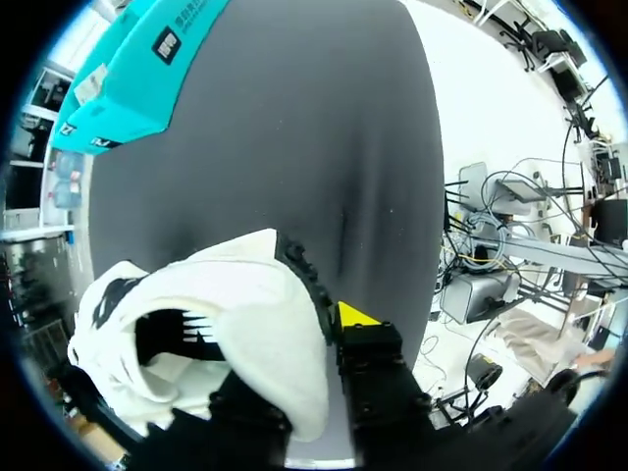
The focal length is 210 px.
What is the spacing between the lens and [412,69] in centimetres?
22.6

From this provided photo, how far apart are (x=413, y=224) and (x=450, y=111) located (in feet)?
4.008

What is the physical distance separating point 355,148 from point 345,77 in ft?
0.373

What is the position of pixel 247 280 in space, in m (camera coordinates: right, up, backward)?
(-0.031, -0.021, -0.084)

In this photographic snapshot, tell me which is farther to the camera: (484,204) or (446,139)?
(446,139)

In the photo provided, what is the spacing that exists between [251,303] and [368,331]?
0.050 metres

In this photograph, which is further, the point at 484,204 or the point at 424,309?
the point at 484,204

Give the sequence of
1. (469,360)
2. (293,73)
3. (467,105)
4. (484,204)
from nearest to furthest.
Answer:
1. (293,73)
2. (484,204)
3. (467,105)
4. (469,360)

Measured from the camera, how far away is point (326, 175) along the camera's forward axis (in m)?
0.240

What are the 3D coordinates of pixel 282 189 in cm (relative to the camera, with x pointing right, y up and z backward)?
(-4.3, 4.9, -24.1)

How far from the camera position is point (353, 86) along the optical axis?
22.9cm

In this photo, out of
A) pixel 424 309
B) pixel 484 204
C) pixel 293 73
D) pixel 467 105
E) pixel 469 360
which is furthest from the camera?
pixel 469 360

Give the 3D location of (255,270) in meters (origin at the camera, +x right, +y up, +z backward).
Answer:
(-0.029, -0.018, -0.090)

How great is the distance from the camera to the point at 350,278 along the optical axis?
0.251m

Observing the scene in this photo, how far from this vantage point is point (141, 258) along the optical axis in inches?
9.81

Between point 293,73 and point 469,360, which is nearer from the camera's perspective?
point 293,73

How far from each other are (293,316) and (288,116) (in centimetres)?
23.7

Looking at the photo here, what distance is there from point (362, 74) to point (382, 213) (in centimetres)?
20.3

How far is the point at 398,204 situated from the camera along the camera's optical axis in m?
0.243

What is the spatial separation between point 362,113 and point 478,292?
925 mm

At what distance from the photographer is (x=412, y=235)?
9.74 inches

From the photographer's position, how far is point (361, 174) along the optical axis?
240 mm

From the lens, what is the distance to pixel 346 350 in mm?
72
